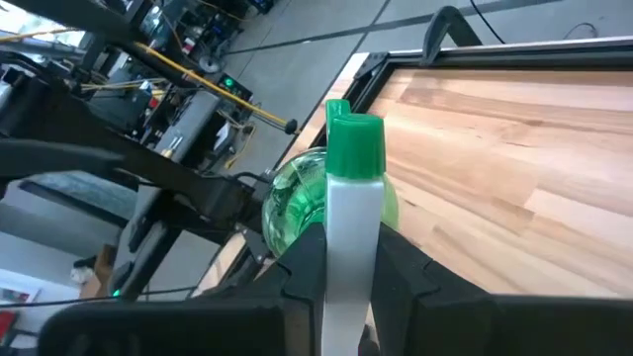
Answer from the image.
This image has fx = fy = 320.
[request] Depth estimate for the green cap located at <354, 158>, please. (Unit: cm) No need to be exact.
[reply] Approx. 8 centimeters
